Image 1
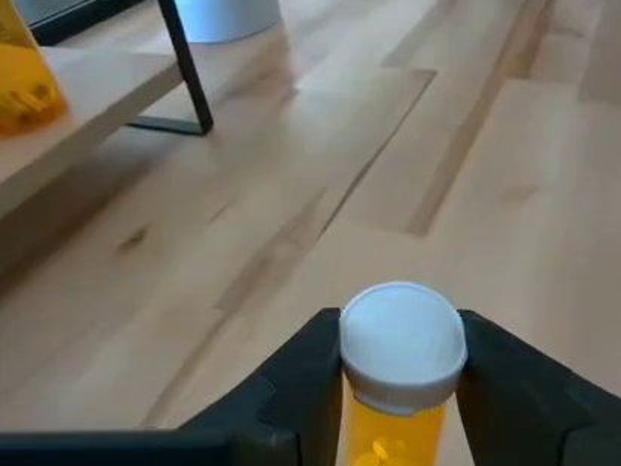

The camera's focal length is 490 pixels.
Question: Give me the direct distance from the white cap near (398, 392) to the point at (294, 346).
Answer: Roughly 2.0 cm

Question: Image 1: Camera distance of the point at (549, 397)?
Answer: Roughly 6.3 cm

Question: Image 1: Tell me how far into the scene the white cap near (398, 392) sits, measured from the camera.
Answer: Roughly 8.3 cm

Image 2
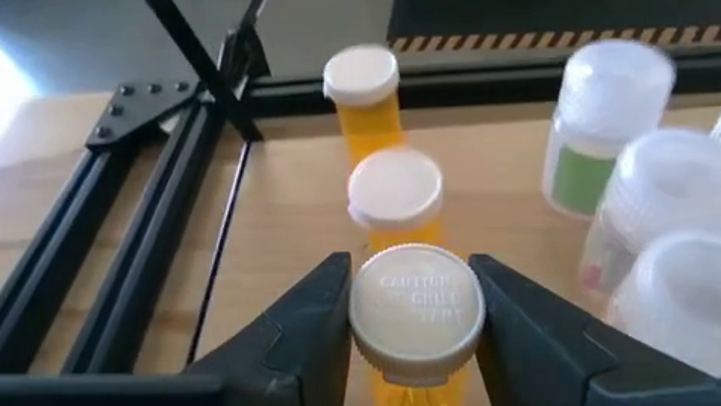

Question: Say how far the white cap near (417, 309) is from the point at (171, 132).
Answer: Roughly 25.6 cm

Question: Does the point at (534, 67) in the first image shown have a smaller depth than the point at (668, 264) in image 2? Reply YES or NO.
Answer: NO

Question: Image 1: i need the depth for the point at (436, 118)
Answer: Roughly 27.3 cm

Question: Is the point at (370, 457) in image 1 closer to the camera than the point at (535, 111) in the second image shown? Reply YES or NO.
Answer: YES

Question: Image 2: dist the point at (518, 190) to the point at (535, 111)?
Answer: Roughly 10.5 cm

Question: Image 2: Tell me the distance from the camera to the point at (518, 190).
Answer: Roughly 20.6 cm

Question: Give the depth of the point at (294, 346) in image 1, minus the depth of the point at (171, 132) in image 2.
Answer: -21.8 cm

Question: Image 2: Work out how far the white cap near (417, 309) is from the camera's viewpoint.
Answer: Roughly 9.0 cm

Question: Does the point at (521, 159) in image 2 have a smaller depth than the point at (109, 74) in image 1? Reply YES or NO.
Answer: YES

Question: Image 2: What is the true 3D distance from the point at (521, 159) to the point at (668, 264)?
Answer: Roughly 11.0 cm

